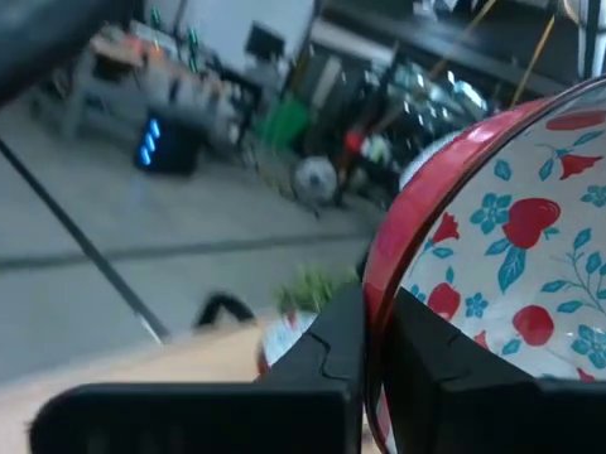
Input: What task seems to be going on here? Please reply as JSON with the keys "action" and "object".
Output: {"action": "holding or moving", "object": "patterned dish"}
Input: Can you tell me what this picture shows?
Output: A dark gripper holds a patterned dish by its rim above a light wooden surface, with a blurry, cluttered workspace in the background.
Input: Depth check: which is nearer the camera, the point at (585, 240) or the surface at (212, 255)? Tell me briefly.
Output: The point at (585, 240), I think.
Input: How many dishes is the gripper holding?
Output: Just one
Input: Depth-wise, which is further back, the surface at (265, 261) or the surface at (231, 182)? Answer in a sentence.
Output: The surface at (231, 182) is farther.
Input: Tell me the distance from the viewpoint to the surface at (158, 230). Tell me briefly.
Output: Approximately 8.6ft.
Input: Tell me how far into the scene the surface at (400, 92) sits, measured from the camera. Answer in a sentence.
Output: That's 13.7ft.
